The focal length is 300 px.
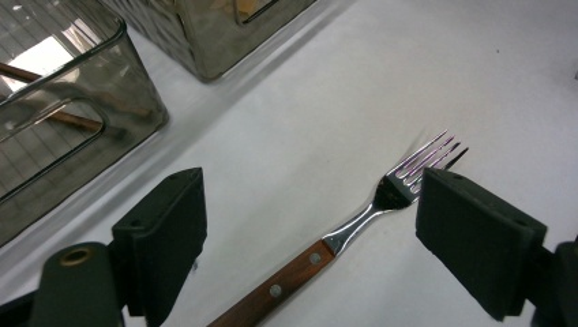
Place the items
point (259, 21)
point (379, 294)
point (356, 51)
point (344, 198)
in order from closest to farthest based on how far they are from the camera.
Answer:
point (379, 294) < point (344, 198) < point (259, 21) < point (356, 51)

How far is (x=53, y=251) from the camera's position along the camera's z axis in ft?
0.543

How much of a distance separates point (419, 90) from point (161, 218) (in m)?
0.210

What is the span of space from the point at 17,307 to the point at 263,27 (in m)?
0.210

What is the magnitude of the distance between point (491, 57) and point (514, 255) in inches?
9.21

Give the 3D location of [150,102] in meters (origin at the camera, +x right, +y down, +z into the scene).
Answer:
(-0.083, -0.037, 0.176)

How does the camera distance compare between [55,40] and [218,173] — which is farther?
[55,40]

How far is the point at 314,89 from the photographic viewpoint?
0.219 m

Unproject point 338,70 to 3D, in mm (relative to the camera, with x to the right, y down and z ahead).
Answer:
(38, -72, 227)

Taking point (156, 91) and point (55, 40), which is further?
point (55, 40)

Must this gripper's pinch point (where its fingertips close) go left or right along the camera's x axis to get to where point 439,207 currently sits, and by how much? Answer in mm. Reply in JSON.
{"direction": "right", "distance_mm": 35}

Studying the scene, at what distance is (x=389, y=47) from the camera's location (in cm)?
23.8

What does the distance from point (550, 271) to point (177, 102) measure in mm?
210

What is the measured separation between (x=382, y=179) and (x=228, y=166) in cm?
9.9

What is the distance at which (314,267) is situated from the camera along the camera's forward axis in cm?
16.1

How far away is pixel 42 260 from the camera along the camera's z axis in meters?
0.163

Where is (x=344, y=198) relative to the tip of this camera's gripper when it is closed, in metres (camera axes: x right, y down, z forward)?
(0.025, 0.014, 0.072)

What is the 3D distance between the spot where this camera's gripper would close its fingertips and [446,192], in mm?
46

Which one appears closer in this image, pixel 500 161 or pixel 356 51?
pixel 500 161

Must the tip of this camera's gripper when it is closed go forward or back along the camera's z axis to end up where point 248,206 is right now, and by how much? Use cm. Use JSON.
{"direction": "forward", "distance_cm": 6.7}

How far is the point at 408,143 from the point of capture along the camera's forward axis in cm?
20.3

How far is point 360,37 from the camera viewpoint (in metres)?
0.241

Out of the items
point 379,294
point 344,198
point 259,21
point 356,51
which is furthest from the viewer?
point 356,51

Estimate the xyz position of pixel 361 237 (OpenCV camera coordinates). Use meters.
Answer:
(0.043, 0.044, 0.176)

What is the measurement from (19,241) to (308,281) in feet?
0.542

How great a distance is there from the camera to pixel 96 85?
0.139m

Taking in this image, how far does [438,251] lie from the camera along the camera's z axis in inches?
3.54
